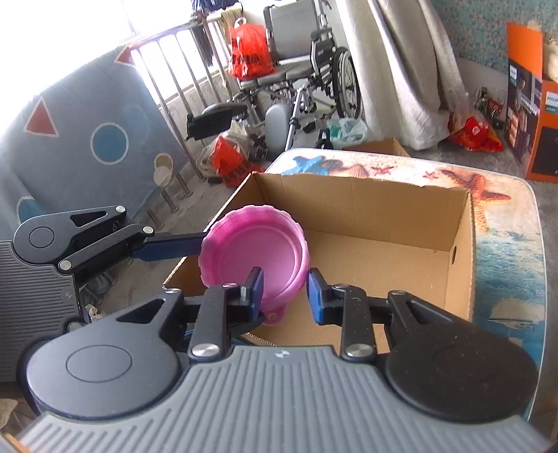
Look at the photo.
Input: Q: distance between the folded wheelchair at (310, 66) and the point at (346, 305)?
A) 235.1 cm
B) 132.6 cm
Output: B
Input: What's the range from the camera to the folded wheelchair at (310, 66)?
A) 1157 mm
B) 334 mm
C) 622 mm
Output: A
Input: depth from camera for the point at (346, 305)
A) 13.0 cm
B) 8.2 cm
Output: B
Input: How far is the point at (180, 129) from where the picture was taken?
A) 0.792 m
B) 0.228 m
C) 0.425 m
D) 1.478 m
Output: D
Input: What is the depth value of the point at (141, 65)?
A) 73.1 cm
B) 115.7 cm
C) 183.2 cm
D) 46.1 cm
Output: B
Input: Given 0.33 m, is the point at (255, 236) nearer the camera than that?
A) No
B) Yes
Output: B
